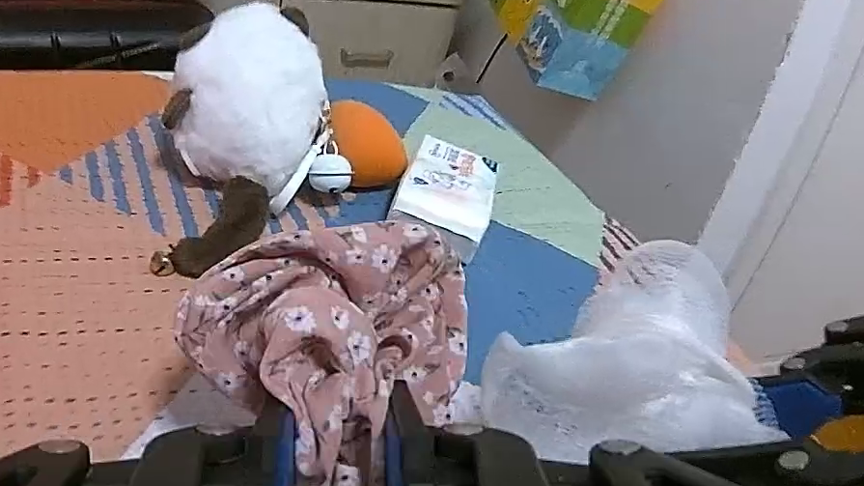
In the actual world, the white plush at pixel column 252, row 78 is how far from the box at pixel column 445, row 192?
Approx. 10cm
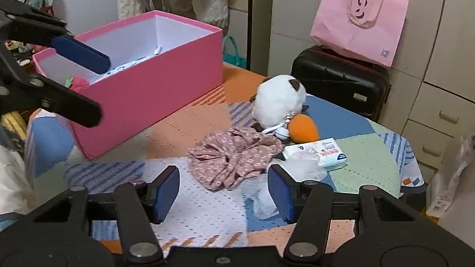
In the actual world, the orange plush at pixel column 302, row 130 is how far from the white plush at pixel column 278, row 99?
Approx. 5cm
